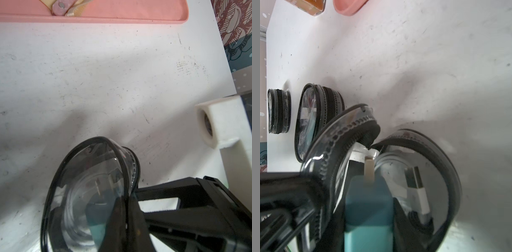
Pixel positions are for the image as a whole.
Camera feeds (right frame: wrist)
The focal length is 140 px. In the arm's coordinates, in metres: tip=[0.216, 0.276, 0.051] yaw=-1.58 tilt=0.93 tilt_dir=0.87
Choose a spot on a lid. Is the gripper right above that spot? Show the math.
Lid: at (335, 135)
Where the gripper would land: (368, 205)
Offset right in the image ≈ 0.011 m (measured in the arm's xy plane; from this camera angle, the point appears left of the landing spot)
Offset up in the image ≈ 0.044 m
Image right, in the arm's axes = (cos(yaw), sin(yaw)) = (cos(-1.58), sin(-1.58)) = (-0.009, -1.000)
Image up, in the arm's axes = (-sin(yaw), cos(yaw)) = (1.000, -0.009)
Move = offset right × image right + offset up × image up = 0.011 × (-0.009, -1.000) + 0.044 × (1.000, -0.009) = (0.044, -0.011) m
Goal = tip + move = (0.216, 0.276) + (0.044, -0.011) = (0.260, 0.265) m
Distance to move = √(0.044² + (-0.011)²) = 0.045 m
Lined up (within 0.02 m)? 0.045 ≥ 0.02, so no
